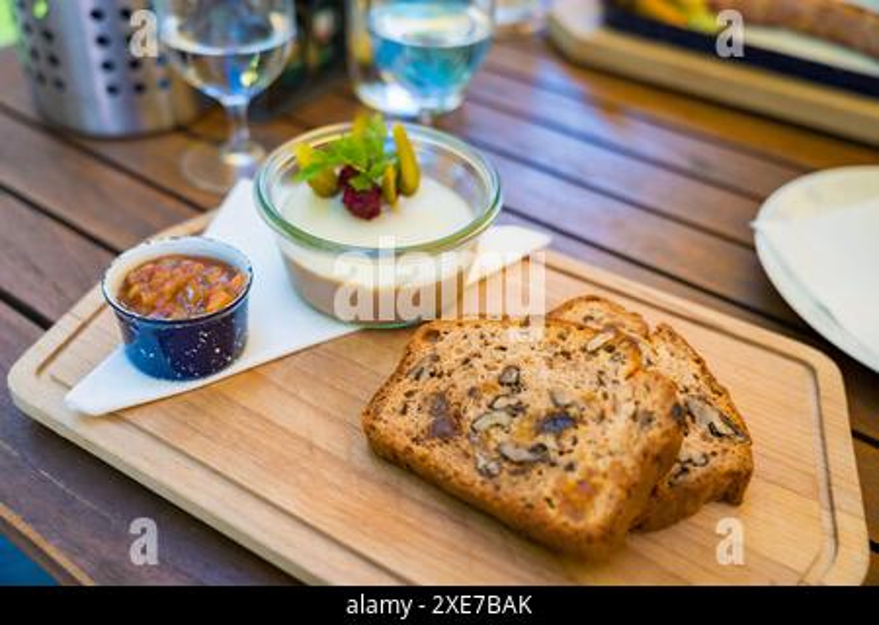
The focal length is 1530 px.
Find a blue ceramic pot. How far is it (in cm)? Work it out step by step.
Position in the image: (180, 334)
Endpoints: (145, 243), (209, 374)
Apparent span = sqrt((209 - 145)**2 + (374 - 243)**2) = 146 px
Physical span ~ 5.7 cm
Distance = focal length * physical span / apparent span = 1530 * 5.7 / 146 = 59.7 cm
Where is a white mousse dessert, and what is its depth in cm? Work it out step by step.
Position in the image: (387, 270)
Endpoints: (286, 256), (473, 254)
Apparent span = sqrt((473 - 286)**2 + (256 - 254)**2) = 187 px
Physical span ~ 7.7 cm
Distance = focal length * physical span / apparent span = 1530 * 7.7 / 187 = 63.0 cm
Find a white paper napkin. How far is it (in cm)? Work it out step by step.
Position in the image: (264, 311)
Endpoints: (65, 397), (542, 233)
Apparent span = sqrt((542 - 65)**2 + (397 - 233)**2) = 504 px
Physical span ~ 20.9 cm
Distance = focal length * physical span / apparent span = 1530 * 20.9 / 504 = 63.4 cm
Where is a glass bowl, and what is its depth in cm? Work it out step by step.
Position in the image: (383, 264)
Endpoints: (280, 249), (495, 219)
Apparent span = sqrt((495 - 280)**2 + (249 - 219)**2) = 217 px
Physical span ~ 8.9 cm
Distance = focal length * physical span / apparent span = 1530 * 8.9 / 217 = 62.8 cm
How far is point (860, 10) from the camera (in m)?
0.804
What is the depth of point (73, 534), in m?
0.552
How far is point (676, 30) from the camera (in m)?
0.840
